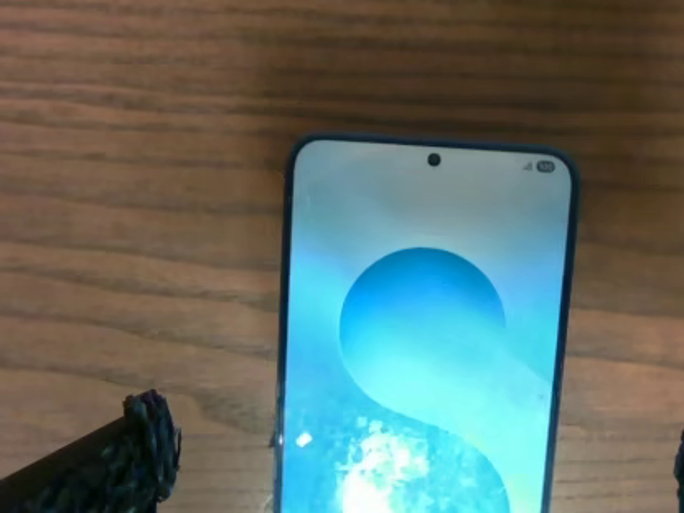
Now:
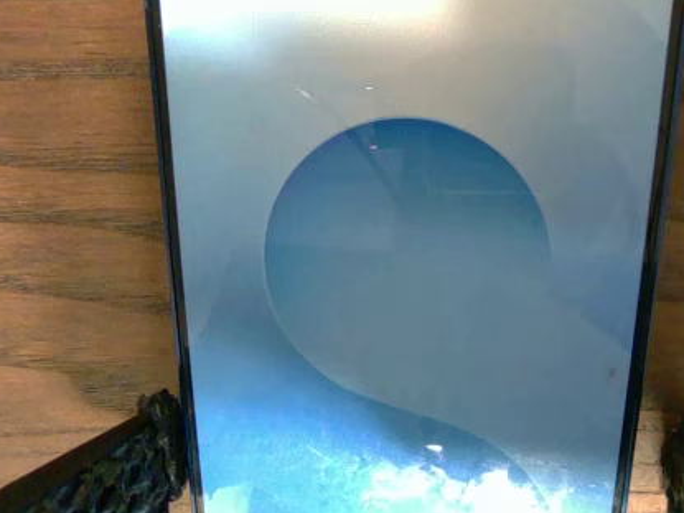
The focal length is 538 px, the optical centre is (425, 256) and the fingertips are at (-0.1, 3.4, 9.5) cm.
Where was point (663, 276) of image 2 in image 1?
[572, 341]
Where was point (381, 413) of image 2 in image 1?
[403, 420]
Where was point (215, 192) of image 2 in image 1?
[313, 281]
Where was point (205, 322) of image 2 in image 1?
[298, 361]
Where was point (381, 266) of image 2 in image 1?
[409, 331]
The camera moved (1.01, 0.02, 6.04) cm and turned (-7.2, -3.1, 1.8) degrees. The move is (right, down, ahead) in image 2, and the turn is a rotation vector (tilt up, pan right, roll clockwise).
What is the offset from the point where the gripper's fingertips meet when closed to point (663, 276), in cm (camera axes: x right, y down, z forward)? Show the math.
Match in image 1: (572, 341)
Lens distortion: small
Corrected for the turn = (572, 341) rotated by (7.2, 3.1, -1.8) degrees = (604, 268)
Disparity in x = 604 - 663 = -59 px
Pixels from centre = 604 - 425 = 179 px
Depth = (focal length * move right - pixels from centre * move ahead) / disparity = (538 * 1.01 - 179 * 6.04) / (-59) = (543.38 - 1081.16) / (-59) = -537.78 / (-59) = 9.1 cm
Right of the camera = (x - centre x) * depth / focal length = (663 - 425) * 9.1 / 538 = 4.0 cm
Down from the camera = (y - centre y) * depth / focal length = (276 - 256) * 9.1 / 538 = 0.3 cm
Offset = (right, down, depth) - fingertips = (4.0, 0.3, 9.1) - (-0.1, 3.4, 9.5) = (4.1, -3.1, -0.4) cm
Would the fingertips close on that exact spot? no
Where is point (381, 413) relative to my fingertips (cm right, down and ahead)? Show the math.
Match in image 1: (403, 420)
Lens distortion: small
Corrected for the turn = (403, 420) rotated by (7.2, 3.1, -1.8) degrees = (436, 349)
Disparity in y = 349 - 413 = -64 px
Pixels from centre = 349 - 256 = 93 px
Depth = (focal length * move down - pixels from centre * move ahead) / disparity = (538 * 0.02 - 93 * 6.04) / (-64) = (10.76 - 561.72) / (-64) = -550.96 / (-64) = 8.6 cm
Right of the camera = (x - centre x) * depth / focal length = (381 - 425) * 8.6 / 538 = -0.7 cm
Down from the camera = (y - centre y) * depth / focal length = (413 - 256) * 8.6 / 538 = 2.5 cm
Offset = (right, down, depth) - fingertips = (-0.7, 2.5, 8.6) - (-0.1, 3.4, 9.5) = (-0.6, -0.9, -0.9) cm
Would the fingertips close on that exact spot? maybe
